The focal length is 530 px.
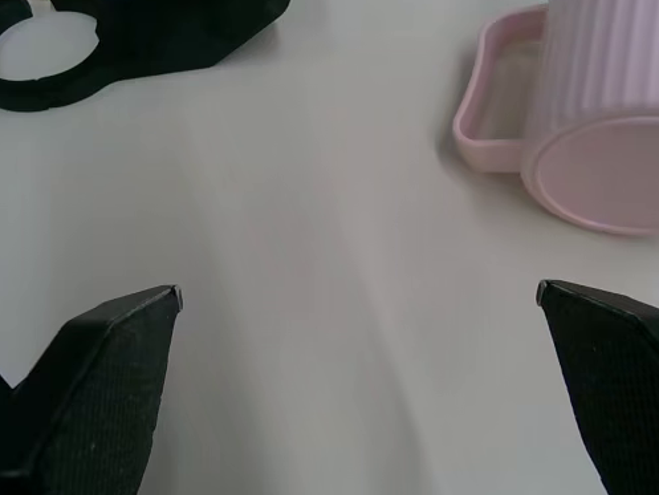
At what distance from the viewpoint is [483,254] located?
211 millimetres

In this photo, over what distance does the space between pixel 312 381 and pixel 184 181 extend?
0.348 ft

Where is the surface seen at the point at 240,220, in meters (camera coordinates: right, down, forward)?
(-0.037, -0.011, 0.223)

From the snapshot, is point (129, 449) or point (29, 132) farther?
point (29, 132)

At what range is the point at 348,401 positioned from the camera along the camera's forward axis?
18.7 centimetres

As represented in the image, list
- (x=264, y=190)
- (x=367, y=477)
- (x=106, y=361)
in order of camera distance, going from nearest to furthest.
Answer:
(x=106, y=361), (x=367, y=477), (x=264, y=190)

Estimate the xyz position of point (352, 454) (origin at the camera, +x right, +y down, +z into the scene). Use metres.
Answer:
(0.008, 0.071, 0.179)

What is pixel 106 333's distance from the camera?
7.0cm

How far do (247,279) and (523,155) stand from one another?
11.6 cm

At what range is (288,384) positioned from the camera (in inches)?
7.52

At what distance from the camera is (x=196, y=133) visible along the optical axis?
24.4cm

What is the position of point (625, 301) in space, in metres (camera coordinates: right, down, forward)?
(0.046, 0.008, 0.080)

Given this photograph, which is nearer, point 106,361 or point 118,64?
point 106,361

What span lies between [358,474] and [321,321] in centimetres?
5.6

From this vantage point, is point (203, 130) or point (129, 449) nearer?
point (129, 449)

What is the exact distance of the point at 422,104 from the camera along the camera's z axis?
24.5 cm

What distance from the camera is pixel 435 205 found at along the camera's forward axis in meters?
0.222

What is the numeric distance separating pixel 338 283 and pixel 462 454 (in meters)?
0.077

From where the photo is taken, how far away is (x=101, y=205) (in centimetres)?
22.9

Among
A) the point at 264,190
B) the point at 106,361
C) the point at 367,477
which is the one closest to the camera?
the point at 106,361

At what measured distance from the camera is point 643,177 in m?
0.177

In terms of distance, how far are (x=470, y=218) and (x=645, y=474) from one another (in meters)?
0.158

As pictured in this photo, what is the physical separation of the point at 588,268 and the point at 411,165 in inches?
3.32
